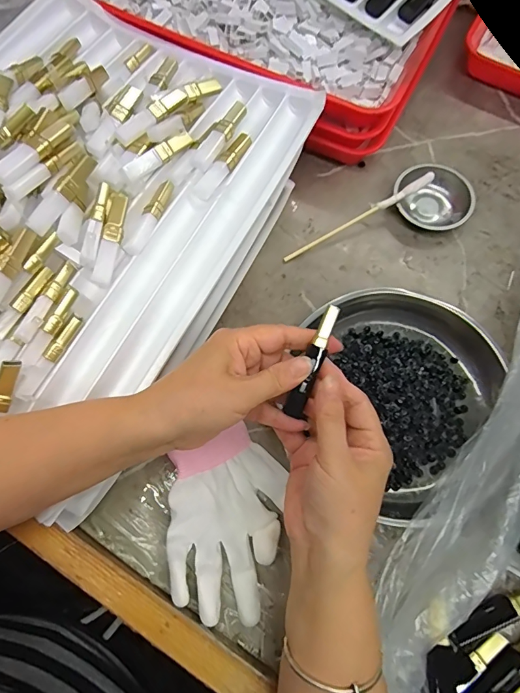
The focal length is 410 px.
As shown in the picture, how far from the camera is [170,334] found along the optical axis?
0.33 m

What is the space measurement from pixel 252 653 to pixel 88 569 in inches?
5.72

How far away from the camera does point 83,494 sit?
1.059 feet

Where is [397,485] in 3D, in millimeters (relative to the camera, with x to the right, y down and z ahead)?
(118, 122, 361)

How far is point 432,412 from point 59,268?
34.6 centimetres

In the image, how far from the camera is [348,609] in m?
0.25

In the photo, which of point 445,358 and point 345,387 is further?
point 445,358

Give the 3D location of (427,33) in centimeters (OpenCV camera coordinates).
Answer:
(16.9, -31.7, 44.0)

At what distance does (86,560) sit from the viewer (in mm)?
315

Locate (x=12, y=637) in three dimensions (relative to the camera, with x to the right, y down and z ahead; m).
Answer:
(-0.201, 0.236, 0.318)

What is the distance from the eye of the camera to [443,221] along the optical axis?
0.45 m

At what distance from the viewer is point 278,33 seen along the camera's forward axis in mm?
433

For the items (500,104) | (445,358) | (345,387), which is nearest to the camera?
(345,387)

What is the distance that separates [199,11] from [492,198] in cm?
37.0

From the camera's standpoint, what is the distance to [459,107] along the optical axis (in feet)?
1.69

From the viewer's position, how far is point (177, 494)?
0.34 meters

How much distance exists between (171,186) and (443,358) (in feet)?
0.97

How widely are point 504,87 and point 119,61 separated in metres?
0.44

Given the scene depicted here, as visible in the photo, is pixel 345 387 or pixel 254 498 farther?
pixel 254 498

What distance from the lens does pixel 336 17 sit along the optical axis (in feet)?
1.47

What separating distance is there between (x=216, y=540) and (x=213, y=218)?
270 mm

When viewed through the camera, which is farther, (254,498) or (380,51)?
(380,51)

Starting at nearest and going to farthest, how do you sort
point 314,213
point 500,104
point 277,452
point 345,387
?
point 345,387
point 277,452
point 314,213
point 500,104
